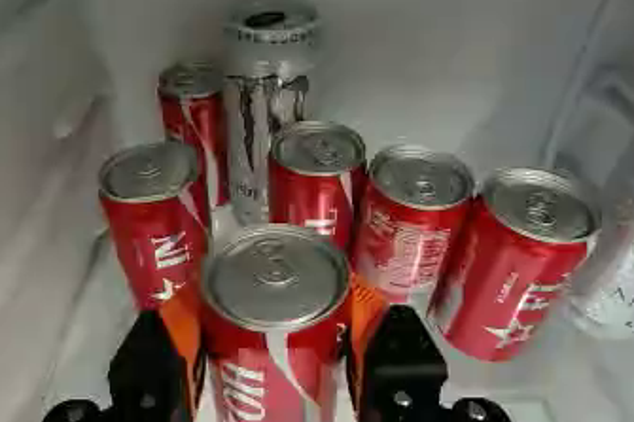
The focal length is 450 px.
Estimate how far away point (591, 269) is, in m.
0.261
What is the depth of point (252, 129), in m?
0.288
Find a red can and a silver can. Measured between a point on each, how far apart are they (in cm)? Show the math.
Red can: pixel (532, 226), depth ≈ 21.2 cm
Silver can: pixel (273, 40), depth ≈ 26.1 cm
Difference in the image plane ≈ 16.1 cm
Depth difference = 26.1 - 21.2 = 4.9 cm
Total distance = √(difference in the image plane² + depth difference²) = √(16.1² + 4.9²) = 16.8 cm
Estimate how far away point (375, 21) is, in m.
0.333
